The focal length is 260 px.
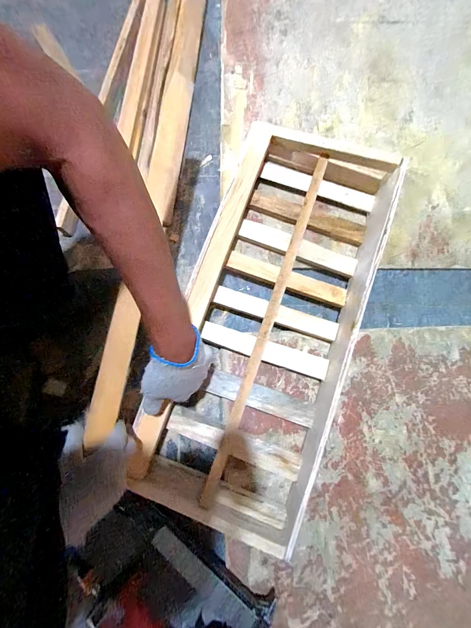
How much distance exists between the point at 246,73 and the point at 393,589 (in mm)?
1066

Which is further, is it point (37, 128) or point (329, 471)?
point (329, 471)

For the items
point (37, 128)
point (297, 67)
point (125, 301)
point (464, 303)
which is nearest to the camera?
point (37, 128)

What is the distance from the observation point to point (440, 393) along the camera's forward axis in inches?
19.86

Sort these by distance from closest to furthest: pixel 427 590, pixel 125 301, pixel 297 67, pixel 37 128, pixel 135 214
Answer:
1. pixel 37 128
2. pixel 135 214
3. pixel 125 301
4. pixel 427 590
5. pixel 297 67

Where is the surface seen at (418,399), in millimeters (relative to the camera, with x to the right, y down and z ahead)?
(349, 162, 501)

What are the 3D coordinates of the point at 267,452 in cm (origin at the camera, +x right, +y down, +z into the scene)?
(5.5, 24.1, 45.9)

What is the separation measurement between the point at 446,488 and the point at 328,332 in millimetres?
347

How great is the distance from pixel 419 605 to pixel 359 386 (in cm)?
35.8

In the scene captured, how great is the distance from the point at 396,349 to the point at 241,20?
85.2cm

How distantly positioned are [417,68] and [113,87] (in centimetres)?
71.0

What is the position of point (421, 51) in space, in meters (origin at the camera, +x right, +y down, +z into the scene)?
(0.445, -0.627, 0.629)

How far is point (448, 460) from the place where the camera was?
1.589ft

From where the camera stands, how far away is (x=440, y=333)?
52.7 cm

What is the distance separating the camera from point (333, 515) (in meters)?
0.461

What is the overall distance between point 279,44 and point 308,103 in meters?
0.181

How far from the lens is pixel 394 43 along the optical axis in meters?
0.638

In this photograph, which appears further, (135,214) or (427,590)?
(427,590)

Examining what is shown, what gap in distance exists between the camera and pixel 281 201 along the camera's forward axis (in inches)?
21.49

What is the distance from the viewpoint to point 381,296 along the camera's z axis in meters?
0.551

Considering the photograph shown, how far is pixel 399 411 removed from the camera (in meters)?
0.496

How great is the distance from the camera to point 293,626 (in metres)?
0.422

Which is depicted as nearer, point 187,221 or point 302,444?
point 302,444
